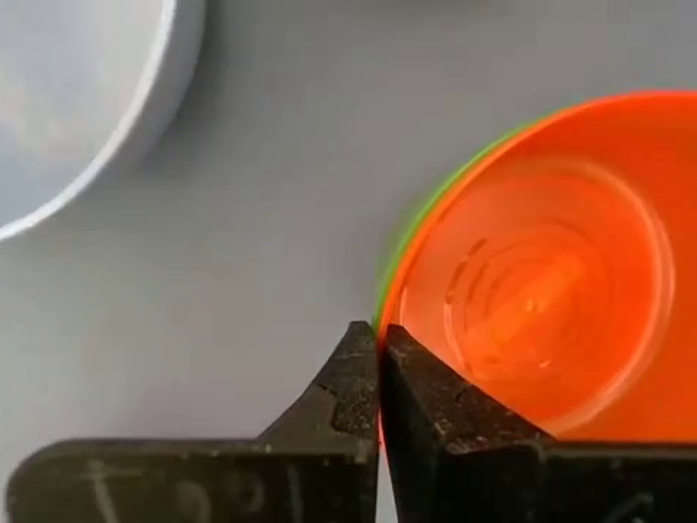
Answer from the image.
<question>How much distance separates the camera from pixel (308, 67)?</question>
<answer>165 mm</answer>
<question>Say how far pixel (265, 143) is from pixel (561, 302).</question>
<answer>112 mm</answer>
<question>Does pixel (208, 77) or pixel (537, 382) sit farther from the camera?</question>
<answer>Pixel (208, 77)</answer>
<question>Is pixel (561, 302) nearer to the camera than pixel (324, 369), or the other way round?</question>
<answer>Pixel (324, 369)</answer>
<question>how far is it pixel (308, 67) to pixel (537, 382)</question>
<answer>129 mm</answer>
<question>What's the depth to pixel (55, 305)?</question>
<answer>183 mm</answer>
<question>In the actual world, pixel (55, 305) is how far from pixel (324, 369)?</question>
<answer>154 mm</answer>
